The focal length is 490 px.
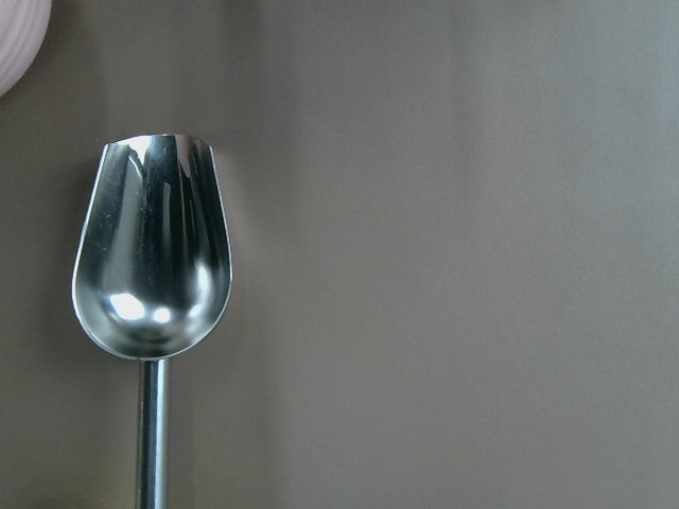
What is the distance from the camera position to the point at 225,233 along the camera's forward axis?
30.8cm

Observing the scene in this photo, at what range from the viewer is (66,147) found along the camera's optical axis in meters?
0.336

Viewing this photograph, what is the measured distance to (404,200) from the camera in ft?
1.100

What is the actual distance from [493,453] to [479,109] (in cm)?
23.7

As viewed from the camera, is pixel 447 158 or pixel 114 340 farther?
pixel 447 158

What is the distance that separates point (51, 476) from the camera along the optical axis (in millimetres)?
345

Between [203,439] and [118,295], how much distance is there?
118 mm

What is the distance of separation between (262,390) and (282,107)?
0.642ft

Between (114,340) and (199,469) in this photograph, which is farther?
(199,469)

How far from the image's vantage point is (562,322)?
0.337 meters

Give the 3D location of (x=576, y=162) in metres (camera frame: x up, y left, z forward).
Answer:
(0.061, -0.160, 0.333)

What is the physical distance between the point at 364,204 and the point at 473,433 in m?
0.176

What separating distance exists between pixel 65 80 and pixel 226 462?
287 millimetres

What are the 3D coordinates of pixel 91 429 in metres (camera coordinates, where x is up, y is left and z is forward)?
(-0.124, 0.175, 0.343)

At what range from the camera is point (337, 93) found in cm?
33.3

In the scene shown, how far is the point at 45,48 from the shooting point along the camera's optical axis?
0.333 m

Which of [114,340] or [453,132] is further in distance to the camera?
[453,132]

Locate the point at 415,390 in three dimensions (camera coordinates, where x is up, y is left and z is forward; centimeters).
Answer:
(-9.6, -5.2, 34.0)

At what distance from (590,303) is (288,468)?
0.238m

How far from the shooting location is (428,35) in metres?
0.330

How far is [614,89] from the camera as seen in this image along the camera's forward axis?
13.01 inches
